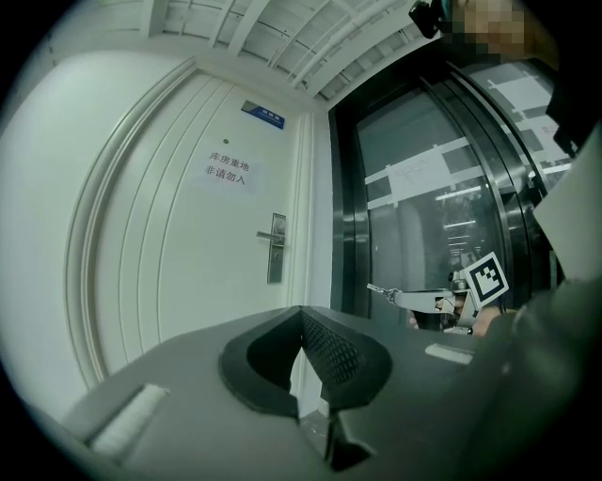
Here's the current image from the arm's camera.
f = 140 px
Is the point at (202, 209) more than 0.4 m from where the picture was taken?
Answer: Yes.
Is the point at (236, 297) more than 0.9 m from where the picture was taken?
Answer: No.
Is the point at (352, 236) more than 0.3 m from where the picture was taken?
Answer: Yes.
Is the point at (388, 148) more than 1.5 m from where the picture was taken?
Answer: No.
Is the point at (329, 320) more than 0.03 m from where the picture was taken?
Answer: Yes.
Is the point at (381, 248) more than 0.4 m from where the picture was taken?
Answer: Yes.
